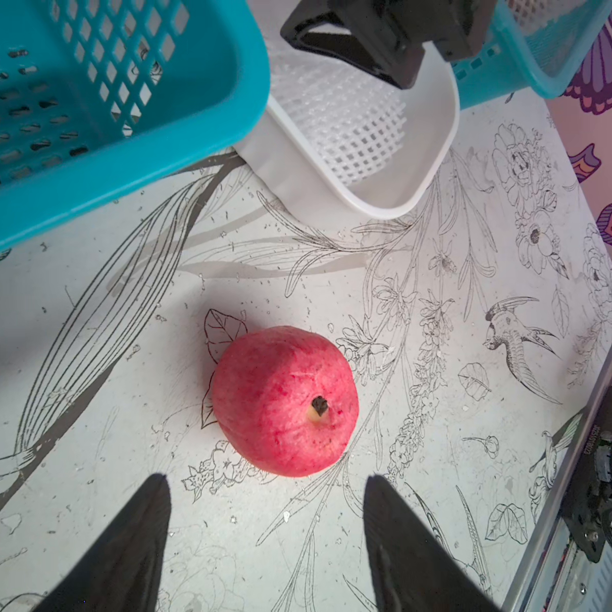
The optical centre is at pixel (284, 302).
Operator: With axes x right, y up, z forward, give the vector in centimetres that goes from the camera to the apple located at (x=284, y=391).
Robot: (0.6, -3.8, 15.4)
